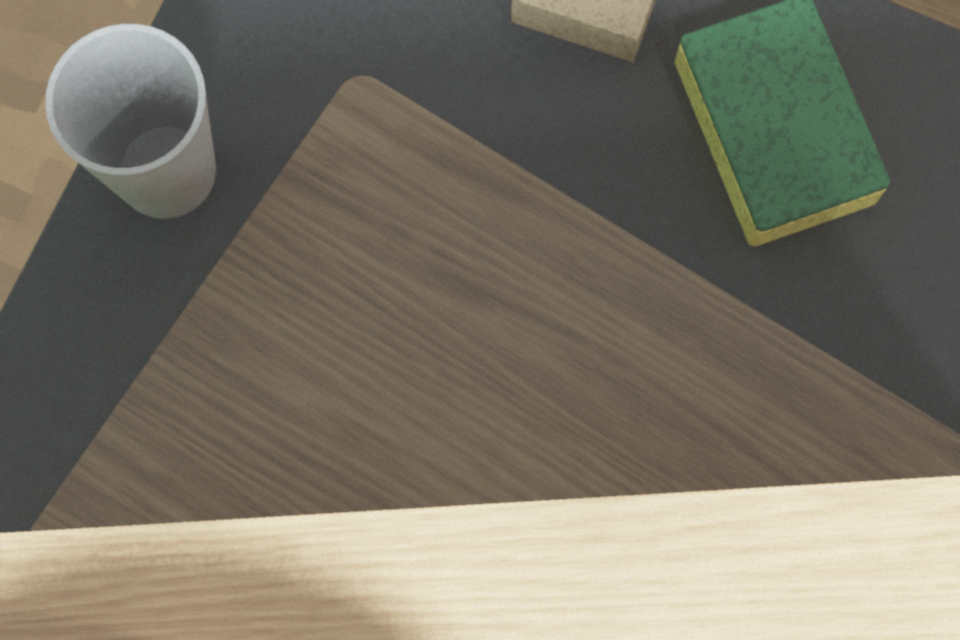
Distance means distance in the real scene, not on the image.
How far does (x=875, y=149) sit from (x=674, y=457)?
7.01 inches

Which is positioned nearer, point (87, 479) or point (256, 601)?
point (256, 601)

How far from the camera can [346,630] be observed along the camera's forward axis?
0.427m

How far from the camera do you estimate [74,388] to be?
33.86 inches

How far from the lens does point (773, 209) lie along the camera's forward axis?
84.6 cm

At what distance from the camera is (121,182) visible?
31.30 inches

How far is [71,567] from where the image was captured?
0.431 metres

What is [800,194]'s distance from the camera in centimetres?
84.8

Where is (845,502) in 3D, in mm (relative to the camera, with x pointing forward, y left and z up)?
(434, -90, -45)

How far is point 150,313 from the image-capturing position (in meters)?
0.869

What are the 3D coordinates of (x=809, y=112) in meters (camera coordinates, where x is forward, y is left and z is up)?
(0.857, -0.160, 0.101)

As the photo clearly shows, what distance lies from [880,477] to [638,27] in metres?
0.249

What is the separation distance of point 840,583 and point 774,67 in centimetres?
47.6

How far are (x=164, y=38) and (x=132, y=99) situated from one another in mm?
69

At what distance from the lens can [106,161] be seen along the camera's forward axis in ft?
2.815
